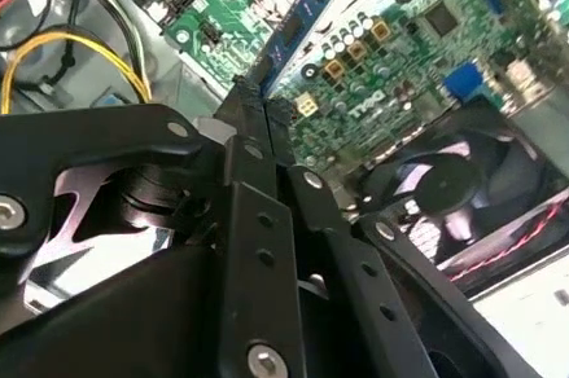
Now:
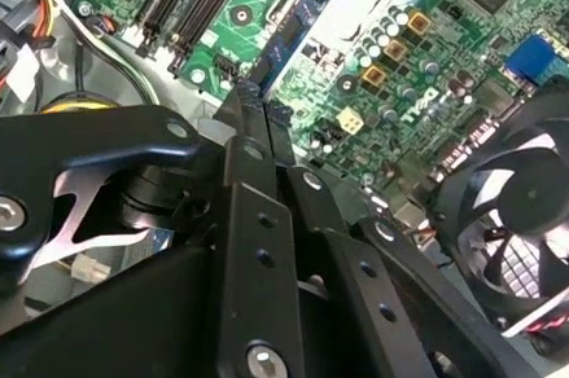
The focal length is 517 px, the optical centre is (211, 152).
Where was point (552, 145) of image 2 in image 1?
[467, 153]
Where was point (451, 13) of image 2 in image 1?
[408, 28]
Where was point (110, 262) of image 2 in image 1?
hidden
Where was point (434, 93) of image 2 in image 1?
[381, 96]
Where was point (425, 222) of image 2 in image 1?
[352, 205]
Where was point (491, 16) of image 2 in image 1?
[440, 38]
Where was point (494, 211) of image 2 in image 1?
[411, 201]
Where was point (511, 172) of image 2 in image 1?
[429, 167]
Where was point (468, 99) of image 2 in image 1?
[407, 105]
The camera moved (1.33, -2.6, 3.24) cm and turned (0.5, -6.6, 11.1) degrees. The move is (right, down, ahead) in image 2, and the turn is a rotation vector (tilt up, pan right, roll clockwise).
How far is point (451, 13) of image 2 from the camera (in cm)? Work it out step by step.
Match in image 1: (408, 28)
Lens distortion: small
Without the rotation = (408, 28) rotated by (-0.5, 6.6, -11.1) degrees = (450, -16)
Shift in y = -16 − 13 = -29 px
Pixels from centre = -16 − 152 = -168 px
Depth = (focal length × move down − pixels from centre × move ahead) / shift = (517 × (-2.6) − (-168) × 3.24) / (-29) = (-1344.2 − (-544.32)) / (-29) = -799.88 / (-29) = 27.6 cm
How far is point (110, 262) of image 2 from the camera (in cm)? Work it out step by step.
Match in image 1: hidden, so can't triangulate
Depth ≈ 29.5 cm
